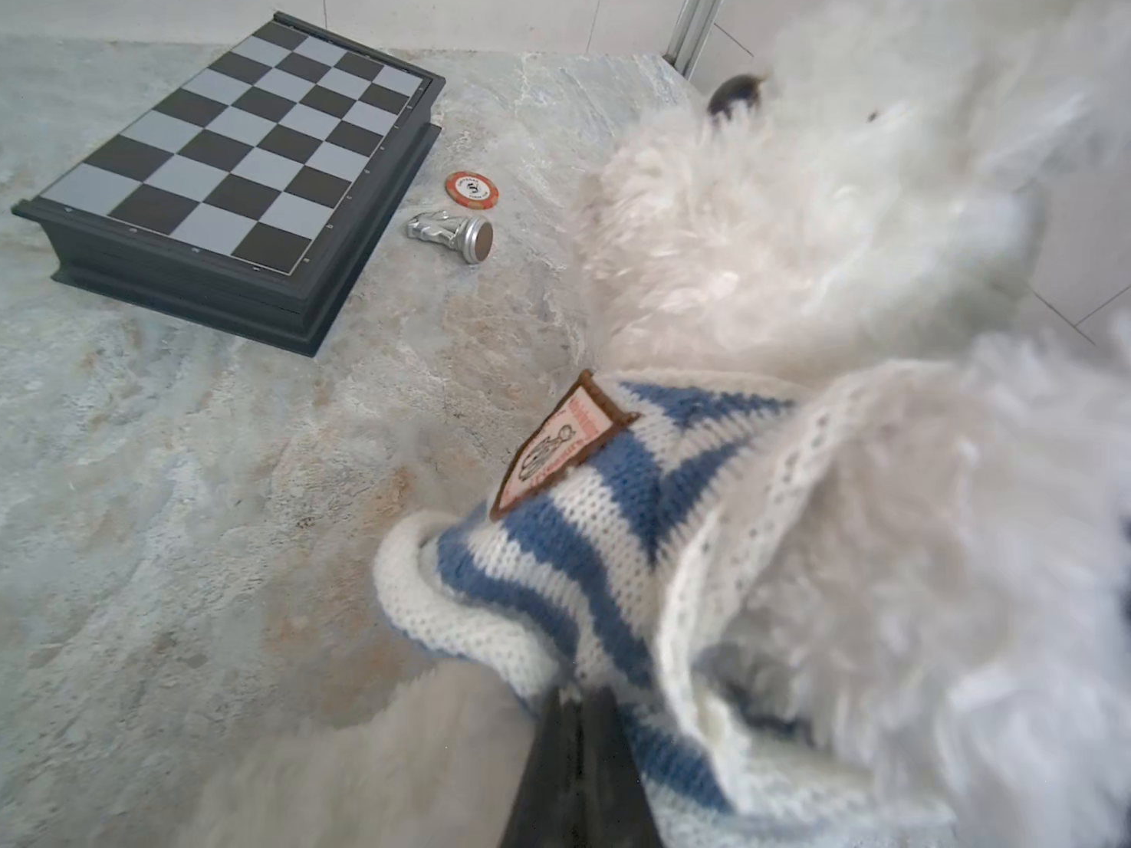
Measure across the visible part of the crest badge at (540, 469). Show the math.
Physical size ≈ 3.2 cm
Edges: (495, 519), (608, 396)
Size in pixels = √((608 − 495)² + (519 − 396)²) = 167 px
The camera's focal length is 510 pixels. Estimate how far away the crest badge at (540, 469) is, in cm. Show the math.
Distance = focal length × physical size / size in pixels = 510 × 3.2 / 167 = 9.8 cm
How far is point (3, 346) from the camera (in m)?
0.232
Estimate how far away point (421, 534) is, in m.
0.113
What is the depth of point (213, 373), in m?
0.256
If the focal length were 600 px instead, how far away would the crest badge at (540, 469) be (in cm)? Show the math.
Distance = focal length × physical size / size in pixels = 600 × 3.2 / 167 = 11.5 cm
